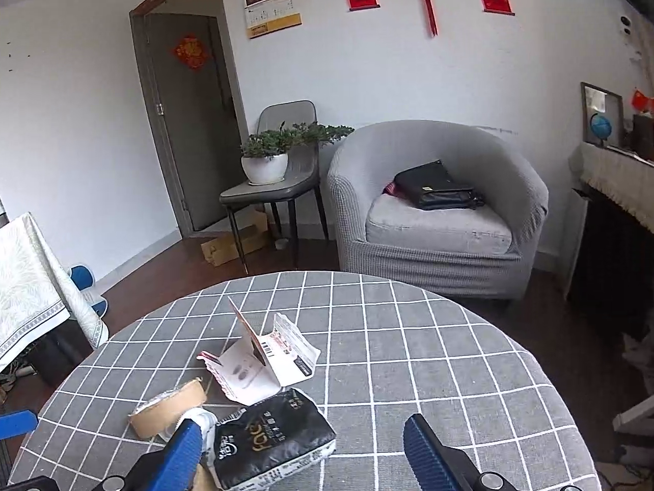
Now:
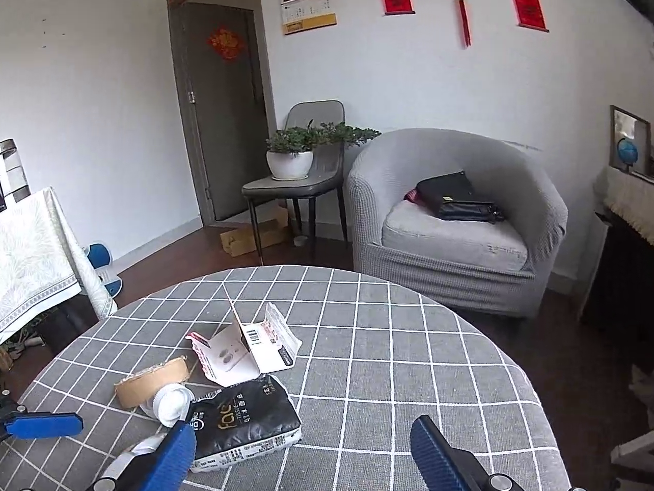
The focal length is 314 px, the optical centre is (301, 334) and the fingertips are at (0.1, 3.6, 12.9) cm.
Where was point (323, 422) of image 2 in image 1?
[354, 429]
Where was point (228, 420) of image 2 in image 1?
[261, 441]
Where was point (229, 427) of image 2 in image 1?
[264, 447]
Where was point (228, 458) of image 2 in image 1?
[267, 479]
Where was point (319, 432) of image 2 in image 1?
[351, 439]
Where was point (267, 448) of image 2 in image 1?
[304, 464]
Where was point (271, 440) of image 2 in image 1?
[309, 455]
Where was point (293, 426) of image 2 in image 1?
[328, 438]
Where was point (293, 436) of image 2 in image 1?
[328, 448]
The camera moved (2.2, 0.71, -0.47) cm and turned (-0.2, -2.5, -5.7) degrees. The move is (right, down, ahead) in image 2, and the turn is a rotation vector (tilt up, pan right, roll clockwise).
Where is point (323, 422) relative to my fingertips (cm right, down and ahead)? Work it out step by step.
In image 1: (354, 429)
Lens distortion: small
Without the rotation = (354, 429) rotated by (0.2, 2.5, 5.7) degrees = (358, 434)
Shift in x = 358 - 323 = 35 px
Pixels from centre = 358 - 301 = 57 px
Depth = (focal length * move right - pixels from centre * move ahead) / shift = (314 * 2.2 - 57 * (-0.47)) / 35 = (690.8 - (-26.79)) / 35 = 717.59 / 35 = 20.5 cm
Right of the camera ≈ 1.5 cm
Down from the camera ≈ 5.9 cm
Offset = (right, down, depth) - fingertips = (1.5, 5.9, 20.5) - (0.1, 3.6, 12.9) = (1.4, 2.3, 7.6) cm
Would closing now pinch that exact spot? no
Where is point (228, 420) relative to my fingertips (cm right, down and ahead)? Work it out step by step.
In image 1: (261, 441)
Lens distortion: small
Without the rotation = (261, 441) rotated by (0.2, 2.5, 5.7) degrees = (265, 435)
Shift in x = 265 - 228 = 37 px
Pixels from centre = 265 - 301 = -36 px
Depth = (focal length * move right - pixels from centre * move ahead) / shift = (314 * 2.2 - (-36) * (-0.47)) / 37 = (690.8 - 16.92) / 37 = 673.88 / 37 = 18.2 cm
Right of the camera ≈ -4.4 cm
Down from the camera ≈ 5.2 cm
Offset = (right, down, depth) - fingertips = (-4.4, 5.2, 18.2) - (0.1, 3.6, 12.9) = (-4.5, 1.6, 5.3) cm
Would closing now pinch that exact spot? no
